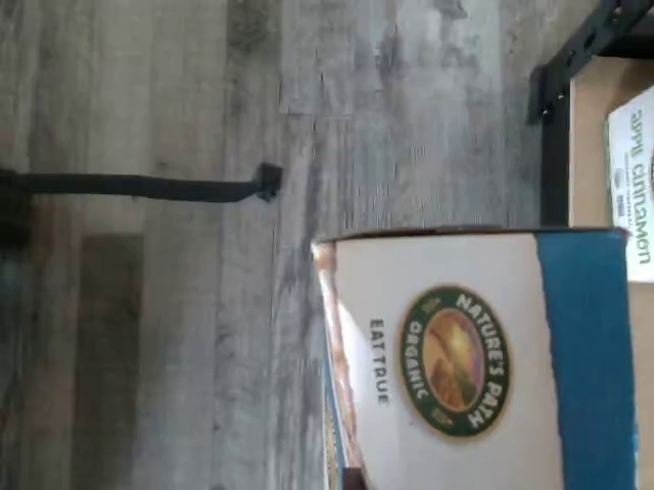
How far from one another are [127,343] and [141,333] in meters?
0.015

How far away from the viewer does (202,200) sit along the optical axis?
1.795 ft

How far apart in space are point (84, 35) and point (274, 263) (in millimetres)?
273

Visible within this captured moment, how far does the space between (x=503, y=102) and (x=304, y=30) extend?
19.2cm

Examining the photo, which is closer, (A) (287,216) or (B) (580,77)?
(B) (580,77)

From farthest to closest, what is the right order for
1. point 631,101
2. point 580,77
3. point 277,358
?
point 277,358, point 580,77, point 631,101

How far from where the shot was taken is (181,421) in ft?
1.728

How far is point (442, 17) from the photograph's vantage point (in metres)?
0.562

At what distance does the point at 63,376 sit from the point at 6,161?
0.198m

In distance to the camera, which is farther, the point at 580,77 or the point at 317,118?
the point at 317,118

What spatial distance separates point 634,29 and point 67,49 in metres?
0.471

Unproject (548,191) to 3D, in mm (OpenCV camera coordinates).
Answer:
(179, -54, 520)

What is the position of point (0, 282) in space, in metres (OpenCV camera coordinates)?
(-0.293, 0.023, 0.543)

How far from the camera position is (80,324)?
21.16 inches

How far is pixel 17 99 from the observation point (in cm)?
56.0

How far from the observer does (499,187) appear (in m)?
0.545

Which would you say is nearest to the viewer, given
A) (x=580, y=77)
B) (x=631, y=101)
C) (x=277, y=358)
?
(x=631, y=101)

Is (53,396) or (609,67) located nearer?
(609,67)

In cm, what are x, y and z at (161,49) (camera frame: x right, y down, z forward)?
(-15.8, -18.8, 56.3)

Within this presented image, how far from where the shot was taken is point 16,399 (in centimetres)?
53.2

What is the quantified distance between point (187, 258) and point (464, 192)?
0.251m

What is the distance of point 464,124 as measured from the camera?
55.1 cm

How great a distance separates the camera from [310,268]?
53.9 cm
